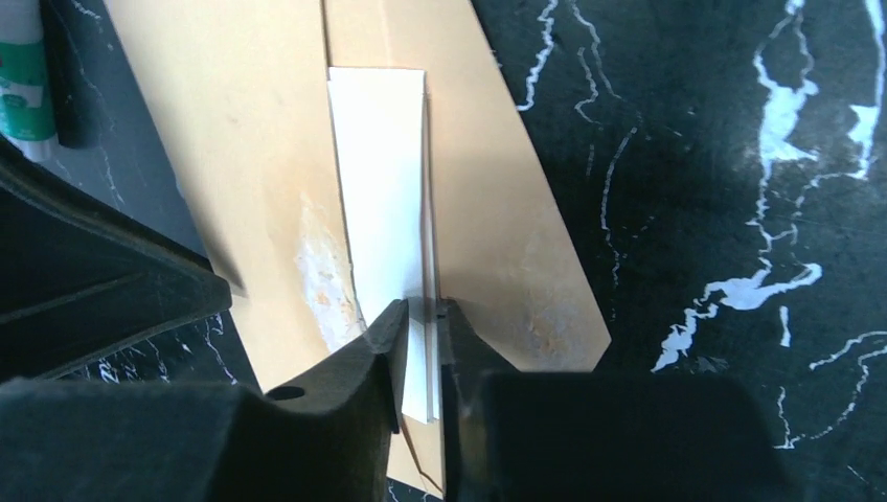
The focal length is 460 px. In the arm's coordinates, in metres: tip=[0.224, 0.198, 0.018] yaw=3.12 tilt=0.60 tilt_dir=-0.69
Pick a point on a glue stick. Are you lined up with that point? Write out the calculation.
Glue stick: at (26, 101)
Spot straight below the gripper: (427, 302)
Error right in the image ~ -0.181 m
Error up in the image ~ 0.052 m
Image right, in the arm's axes = (cos(yaw), sin(yaw)) = (cos(3.12), sin(3.12)) = (-1.000, 0.022)
Image up, in the arm's axes = (-sin(yaw), cos(yaw)) = (-0.022, -1.000)
Move = error right * image right + error up * image up = -0.181 * (-1.000, 0.022) + 0.052 * (-0.022, -1.000) = (0.180, -0.056) m
Target = tip + move = (0.224, 0.198) + (0.180, -0.056) = (0.404, 0.142) m
Distance to move = sqrt(0.180**2 + (-0.056)**2) = 0.189 m
Lined up (within 0.02 m)? 0.189 >= 0.02, so no
